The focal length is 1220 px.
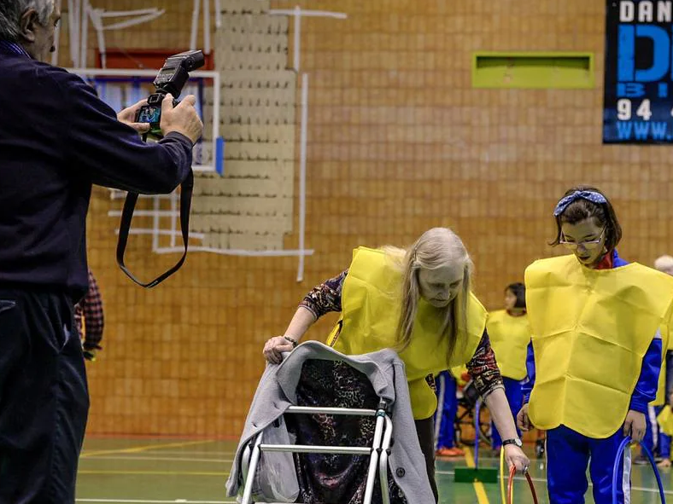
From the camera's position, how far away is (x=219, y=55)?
1424 cm

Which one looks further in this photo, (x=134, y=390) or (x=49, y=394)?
(x=134, y=390)

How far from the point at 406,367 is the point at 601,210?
105 cm

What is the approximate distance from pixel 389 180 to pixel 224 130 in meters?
1.99

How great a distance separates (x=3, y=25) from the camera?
2943 mm

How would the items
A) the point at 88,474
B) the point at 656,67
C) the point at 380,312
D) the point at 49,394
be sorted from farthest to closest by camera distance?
the point at 656,67 > the point at 88,474 > the point at 380,312 > the point at 49,394

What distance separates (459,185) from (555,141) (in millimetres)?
1203

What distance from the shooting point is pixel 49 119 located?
2.84 m

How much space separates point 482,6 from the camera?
1415 centimetres

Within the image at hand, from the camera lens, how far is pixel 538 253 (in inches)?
550

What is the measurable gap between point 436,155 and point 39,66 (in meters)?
11.4

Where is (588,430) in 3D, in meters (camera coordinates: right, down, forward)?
(1.03, 0.73, 4.99)

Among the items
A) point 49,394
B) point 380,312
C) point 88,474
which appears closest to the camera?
point 49,394

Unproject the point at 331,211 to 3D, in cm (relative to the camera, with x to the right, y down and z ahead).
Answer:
(-5, -47, 1417)

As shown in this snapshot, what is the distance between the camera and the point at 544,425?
5.07m

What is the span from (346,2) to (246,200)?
257cm

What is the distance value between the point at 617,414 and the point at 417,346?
2.87 feet

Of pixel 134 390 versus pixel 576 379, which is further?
pixel 134 390

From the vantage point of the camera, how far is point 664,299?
5115 millimetres

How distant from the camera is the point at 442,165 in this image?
46.3 ft

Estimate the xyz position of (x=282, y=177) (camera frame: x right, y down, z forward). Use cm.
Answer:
(-62, -86, 1417)

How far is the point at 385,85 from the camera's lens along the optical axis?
46.5 ft
